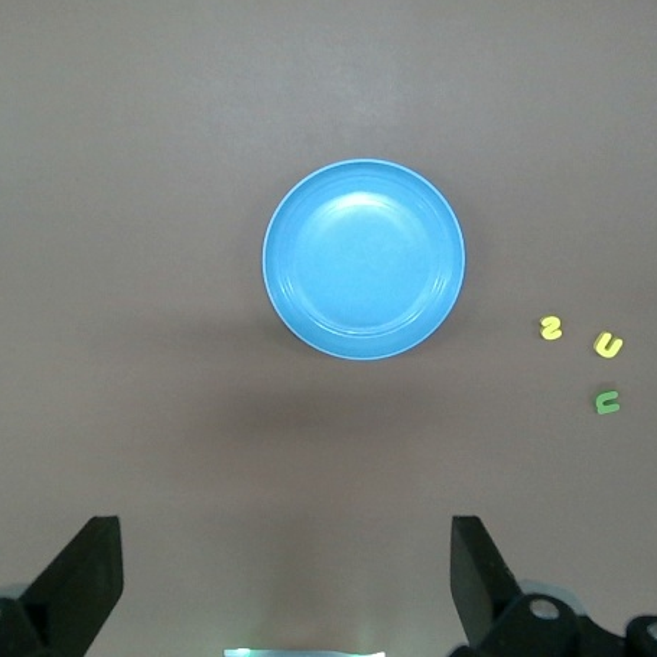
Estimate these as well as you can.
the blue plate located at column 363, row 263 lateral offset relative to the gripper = Right by 4.9 cm
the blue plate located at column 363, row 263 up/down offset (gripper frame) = Up by 8.0 cm
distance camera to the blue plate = 56.5 cm
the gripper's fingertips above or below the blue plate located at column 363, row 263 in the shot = Below
